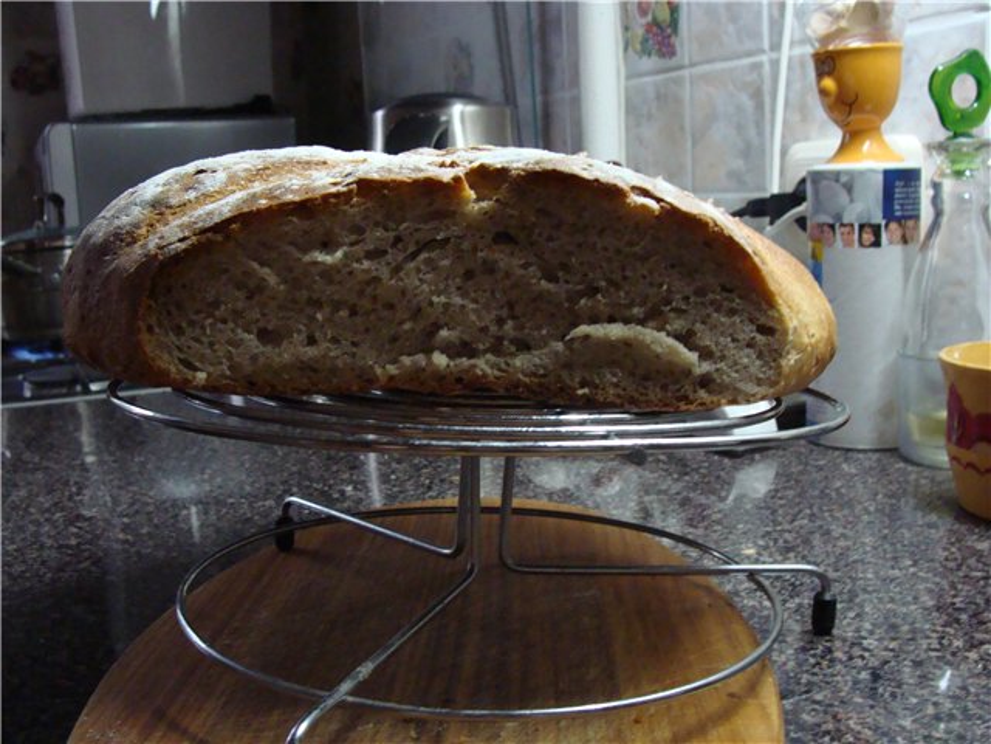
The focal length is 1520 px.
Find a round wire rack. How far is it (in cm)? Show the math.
Pixel: (486, 425)
Opposite edges: (109, 394), (840, 425)
Apparent size = √((840 − 109)² + (425 − 394)²) = 732 px
Real size ≈ 23.3 cm
Distance from the camera = focal length × real size ÷ apparent size = 1520 × 23.3 ÷ 732 = 48.4 cm
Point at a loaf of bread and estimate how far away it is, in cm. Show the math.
Pixel: (442, 284)
Opposite edges: (70, 265), (826, 303)
Apparent size = √((826 − 70)² + (303 − 265)²) = 757 px
Real size ≈ 24.7 cm
Distance from the camera = focal length × real size ÷ apparent size = 1520 × 24.7 ÷ 757 = 49.6 cm
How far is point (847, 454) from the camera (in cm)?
73.3
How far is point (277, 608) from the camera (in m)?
0.55
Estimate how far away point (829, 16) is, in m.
0.72
